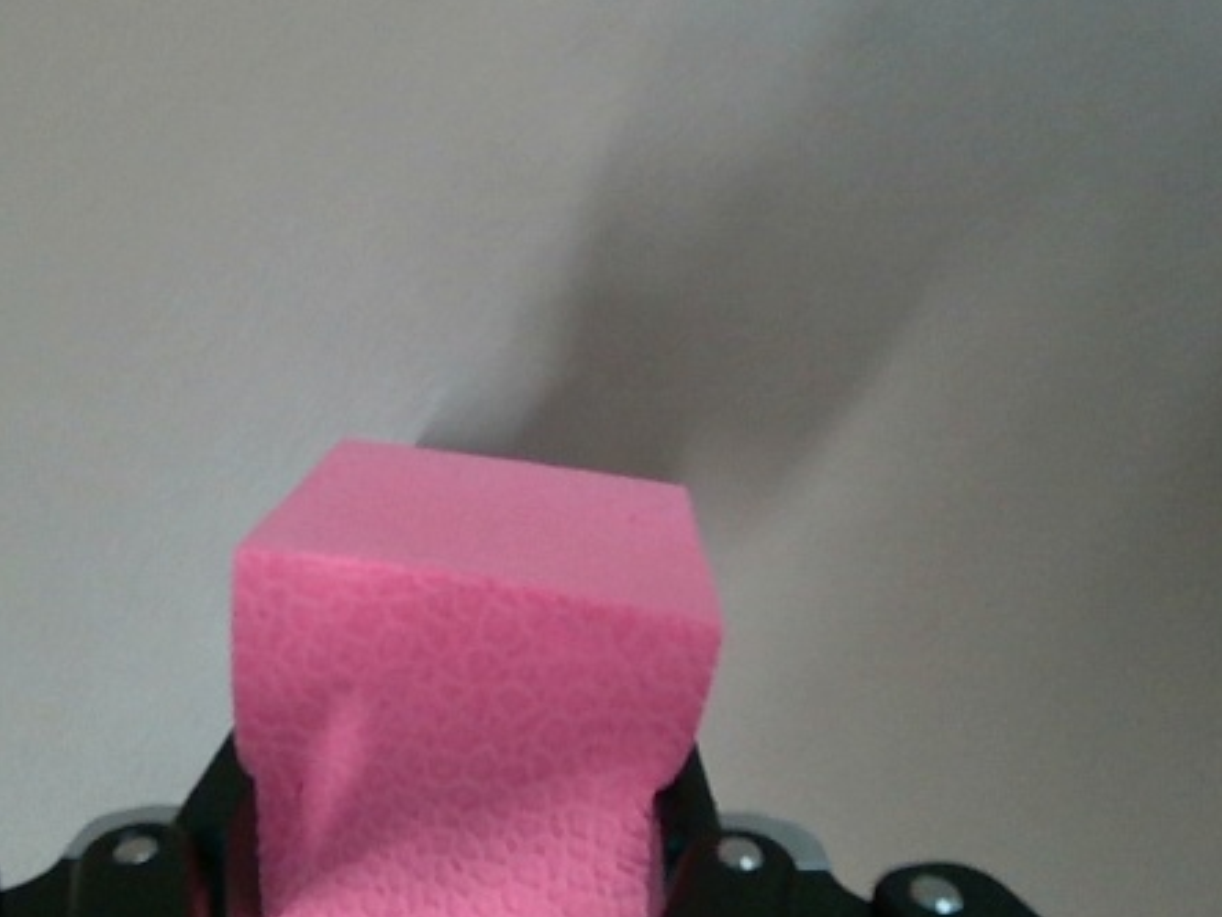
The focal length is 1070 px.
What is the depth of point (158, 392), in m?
0.294
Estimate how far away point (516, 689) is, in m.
0.127
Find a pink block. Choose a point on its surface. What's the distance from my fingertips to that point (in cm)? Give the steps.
Where the fingertips would meet: pixel (464, 792), depth ~ 16.4 cm
Pink block: pixel (477, 640), depth ~ 12.6 cm
Forward = object depth - fingertip depth = 12.6 - 16.4 = -3.8 cm
Right of the fingertips ~ 0.4 cm
Down from the fingertips ~ -3.3 cm
Total distance = sqrt(forward**2 + right**2 + down**2) = sqrt((-3.8)**2 + 0.4**2 + (-3.3)**2) = 5.0 cm
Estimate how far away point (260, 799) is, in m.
0.137
